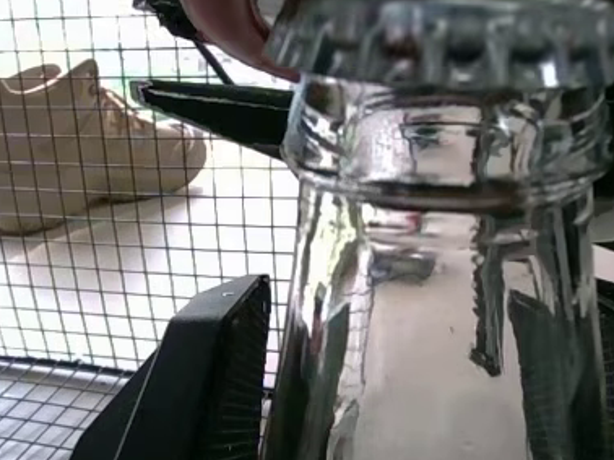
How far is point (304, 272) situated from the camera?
6.9 cm

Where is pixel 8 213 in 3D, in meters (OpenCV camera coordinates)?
(-0.235, -0.012, 0.526)

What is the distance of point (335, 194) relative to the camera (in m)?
0.07

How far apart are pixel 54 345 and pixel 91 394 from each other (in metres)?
0.06

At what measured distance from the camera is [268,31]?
0.238ft

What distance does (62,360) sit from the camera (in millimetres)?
345

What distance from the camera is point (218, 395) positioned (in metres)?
0.07

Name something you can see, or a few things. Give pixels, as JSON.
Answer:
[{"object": "crimped crown cap", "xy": [450, 36]}]

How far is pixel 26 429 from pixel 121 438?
0.26m

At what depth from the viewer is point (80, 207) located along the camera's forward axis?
58.4cm

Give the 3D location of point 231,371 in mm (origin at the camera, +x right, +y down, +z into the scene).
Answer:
(-8, 16, 73)

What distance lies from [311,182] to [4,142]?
500mm

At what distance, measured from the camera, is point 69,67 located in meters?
0.53

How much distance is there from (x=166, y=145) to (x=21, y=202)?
0.519 ft

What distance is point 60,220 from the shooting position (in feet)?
1.86
